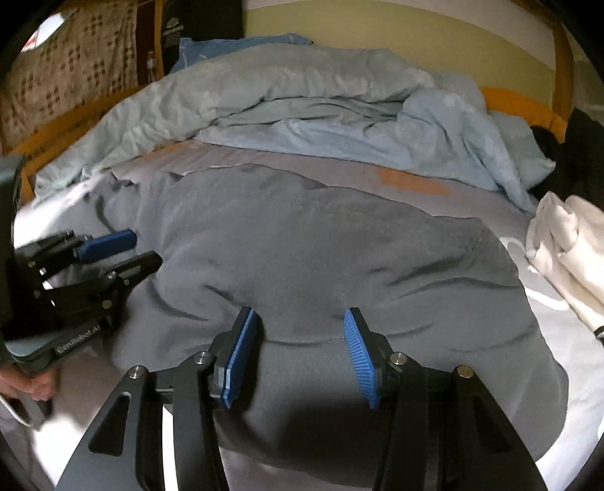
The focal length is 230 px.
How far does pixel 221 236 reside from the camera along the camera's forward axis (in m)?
0.14

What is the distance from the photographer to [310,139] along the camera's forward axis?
0.40 metres

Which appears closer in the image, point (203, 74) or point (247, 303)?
point (247, 303)

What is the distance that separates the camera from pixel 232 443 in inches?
2.69

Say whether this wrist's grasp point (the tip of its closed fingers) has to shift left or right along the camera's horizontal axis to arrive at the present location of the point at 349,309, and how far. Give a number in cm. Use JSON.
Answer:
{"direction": "right", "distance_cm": 2.3}

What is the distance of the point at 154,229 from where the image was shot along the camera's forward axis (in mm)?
164

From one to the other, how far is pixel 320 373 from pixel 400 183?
303 millimetres

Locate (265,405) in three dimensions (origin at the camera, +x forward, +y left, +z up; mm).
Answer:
(82, 15, -64)

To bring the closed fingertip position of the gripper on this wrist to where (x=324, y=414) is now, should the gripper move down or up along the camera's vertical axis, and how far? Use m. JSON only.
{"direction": "down", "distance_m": 0.030}

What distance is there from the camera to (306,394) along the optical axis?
8.6 cm

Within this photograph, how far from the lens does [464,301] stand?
109 mm

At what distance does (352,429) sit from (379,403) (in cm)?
2.3

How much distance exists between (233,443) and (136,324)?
8.8 centimetres

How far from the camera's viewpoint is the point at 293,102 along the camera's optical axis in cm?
47.5

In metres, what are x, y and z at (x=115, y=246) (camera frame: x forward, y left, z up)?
(0.155, 0.164, 0.007)

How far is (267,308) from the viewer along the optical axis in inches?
4.61

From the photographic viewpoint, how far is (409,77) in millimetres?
426

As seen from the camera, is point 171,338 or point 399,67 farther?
point 399,67

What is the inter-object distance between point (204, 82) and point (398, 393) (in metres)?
0.75

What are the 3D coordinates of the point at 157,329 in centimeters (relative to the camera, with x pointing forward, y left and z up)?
(10.6, 8.0, -4.2)

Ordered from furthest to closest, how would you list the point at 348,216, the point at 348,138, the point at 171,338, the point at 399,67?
the point at 399,67, the point at 348,138, the point at 348,216, the point at 171,338

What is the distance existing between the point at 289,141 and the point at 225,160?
0.432 feet

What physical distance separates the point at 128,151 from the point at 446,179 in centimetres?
76.9

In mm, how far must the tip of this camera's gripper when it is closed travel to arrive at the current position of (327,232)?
51

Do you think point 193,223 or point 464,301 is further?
point 193,223

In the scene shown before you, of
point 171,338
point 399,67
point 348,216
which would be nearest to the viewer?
point 171,338

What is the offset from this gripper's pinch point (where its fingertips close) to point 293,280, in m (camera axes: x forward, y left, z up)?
(-0.006, 0.005, 0.022)
